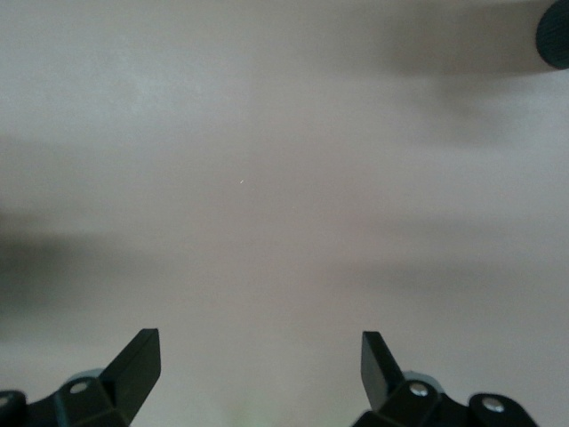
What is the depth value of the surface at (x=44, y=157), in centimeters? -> 54.3 cm
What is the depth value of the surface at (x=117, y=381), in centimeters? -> 11.3 cm
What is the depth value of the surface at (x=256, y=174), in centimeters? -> 53.8 cm
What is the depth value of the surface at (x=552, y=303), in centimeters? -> 56.7 cm
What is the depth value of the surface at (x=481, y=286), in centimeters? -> 56.5 cm
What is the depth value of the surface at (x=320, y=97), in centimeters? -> 51.0 cm
